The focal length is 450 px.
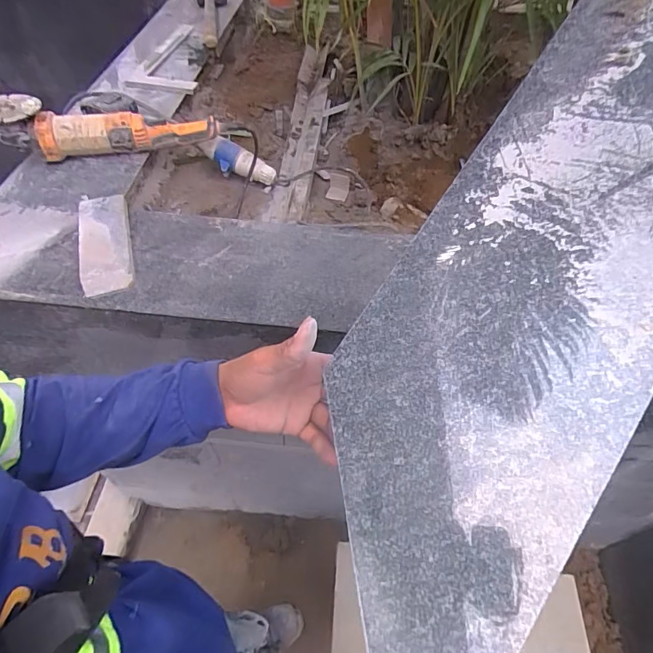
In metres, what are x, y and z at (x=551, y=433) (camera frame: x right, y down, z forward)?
(0.157, 0.074, 0.310)

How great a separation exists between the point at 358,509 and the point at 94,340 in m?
0.538

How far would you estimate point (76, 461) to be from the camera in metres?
0.428

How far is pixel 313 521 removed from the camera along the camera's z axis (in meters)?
1.355

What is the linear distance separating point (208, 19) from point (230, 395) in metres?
1.334

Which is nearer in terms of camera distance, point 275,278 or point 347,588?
point 275,278

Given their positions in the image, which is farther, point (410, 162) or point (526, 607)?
point (410, 162)

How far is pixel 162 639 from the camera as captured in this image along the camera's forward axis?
1.222 feet

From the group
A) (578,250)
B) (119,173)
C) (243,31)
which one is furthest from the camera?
(243,31)

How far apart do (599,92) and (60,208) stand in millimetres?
769

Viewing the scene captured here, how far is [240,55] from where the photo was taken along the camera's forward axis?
4.449ft

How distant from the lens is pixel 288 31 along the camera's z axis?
4.625ft

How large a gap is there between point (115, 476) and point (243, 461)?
44.8cm

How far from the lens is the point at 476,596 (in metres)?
0.284

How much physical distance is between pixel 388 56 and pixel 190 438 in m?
0.877

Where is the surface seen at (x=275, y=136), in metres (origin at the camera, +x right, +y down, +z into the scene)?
(-0.125, -0.468, 1.096)

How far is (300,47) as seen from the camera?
4.464ft

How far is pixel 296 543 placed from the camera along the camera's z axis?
132.3 cm

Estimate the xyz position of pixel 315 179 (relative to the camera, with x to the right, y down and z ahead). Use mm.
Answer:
(-23, -319, 969)

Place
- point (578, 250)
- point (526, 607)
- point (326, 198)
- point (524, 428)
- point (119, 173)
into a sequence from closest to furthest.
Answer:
point (526, 607) → point (524, 428) → point (578, 250) → point (119, 173) → point (326, 198)

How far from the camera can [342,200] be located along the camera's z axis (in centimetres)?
94.2

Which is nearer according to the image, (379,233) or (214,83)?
(379,233)

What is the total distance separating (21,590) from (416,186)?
94.2 centimetres
